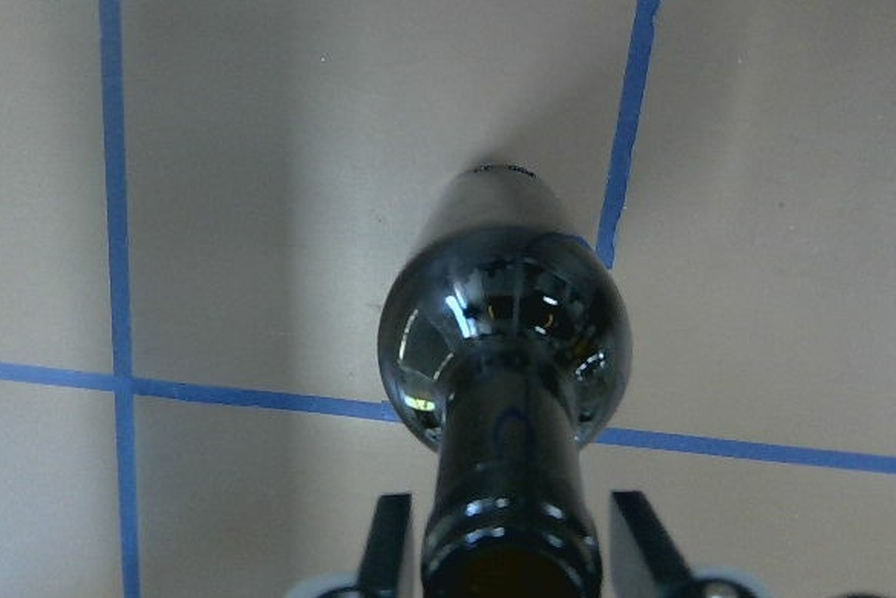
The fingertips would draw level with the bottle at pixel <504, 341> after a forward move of 0.024 meters.
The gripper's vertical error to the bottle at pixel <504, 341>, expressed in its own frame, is 0.038 meters up.
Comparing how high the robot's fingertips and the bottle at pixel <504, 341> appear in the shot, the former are lower.
